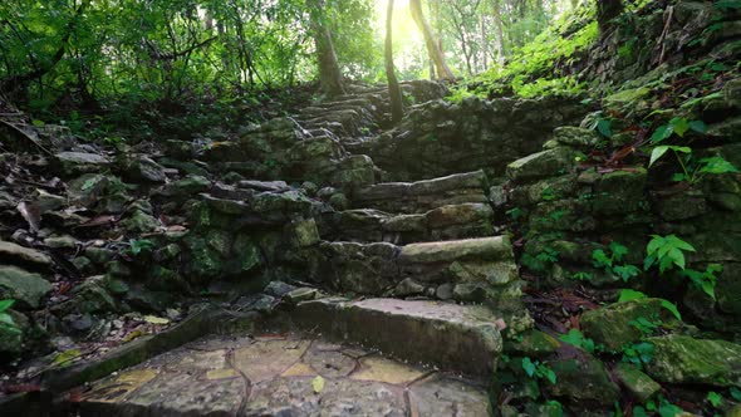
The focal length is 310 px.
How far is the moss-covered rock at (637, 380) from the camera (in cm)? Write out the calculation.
Endpoints: (614, 366), (654, 396)
True size ≈ 30.3 cm
Size in pixels = √((654 - 614)² + (396 - 366)²) = 50 px
Depth = focal length · true size / size in pixels = 310 · 30.3 / 50 = 187.9 cm
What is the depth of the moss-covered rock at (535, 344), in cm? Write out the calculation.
Endpoints: (505, 341), (559, 344)
True size ≈ 37.9 cm
Size in pixels = √((559 - 505)² + (344 - 341)²) = 54 px
Depth = focal length · true size / size in pixels = 310 · 37.9 / 54 = 217.6 cm
